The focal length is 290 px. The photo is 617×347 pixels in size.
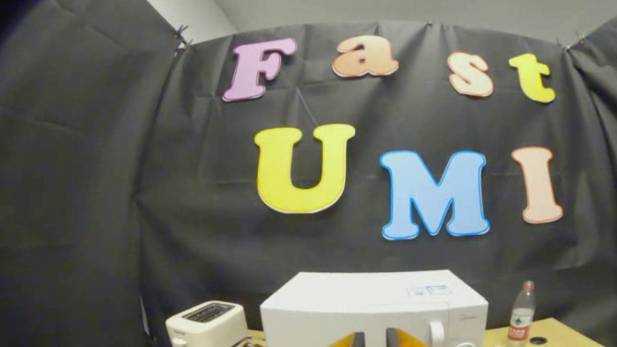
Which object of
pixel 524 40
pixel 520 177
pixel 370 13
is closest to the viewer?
pixel 520 177

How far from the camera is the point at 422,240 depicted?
808 millimetres

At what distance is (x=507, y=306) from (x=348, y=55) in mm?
1243

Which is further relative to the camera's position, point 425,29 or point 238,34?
point 238,34

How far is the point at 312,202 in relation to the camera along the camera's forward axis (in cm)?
88.4

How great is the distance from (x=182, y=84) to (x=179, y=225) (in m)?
0.726

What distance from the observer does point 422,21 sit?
109.4 cm

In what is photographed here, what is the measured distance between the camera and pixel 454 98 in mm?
925

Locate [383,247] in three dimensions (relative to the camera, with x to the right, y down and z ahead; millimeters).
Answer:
(229, 263, 825)

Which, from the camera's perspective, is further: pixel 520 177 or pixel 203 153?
pixel 203 153

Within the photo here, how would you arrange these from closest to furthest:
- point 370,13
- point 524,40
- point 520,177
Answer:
point 520,177, point 524,40, point 370,13

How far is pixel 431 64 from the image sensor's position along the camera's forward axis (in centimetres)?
98.9

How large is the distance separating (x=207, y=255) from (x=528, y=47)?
1750mm

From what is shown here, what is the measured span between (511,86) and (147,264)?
1.675m

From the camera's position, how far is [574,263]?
62.1cm

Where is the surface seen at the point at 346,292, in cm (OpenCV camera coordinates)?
(7.1, 28.2, 53.5)

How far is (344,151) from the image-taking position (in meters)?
0.920

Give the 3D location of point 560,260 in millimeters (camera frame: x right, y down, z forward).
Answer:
(873, 329, 648)

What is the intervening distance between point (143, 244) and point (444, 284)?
3.424ft

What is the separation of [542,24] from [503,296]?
2.514 metres

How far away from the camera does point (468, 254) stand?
763 millimetres

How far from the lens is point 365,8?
7.136 ft

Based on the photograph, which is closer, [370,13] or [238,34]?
[238,34]
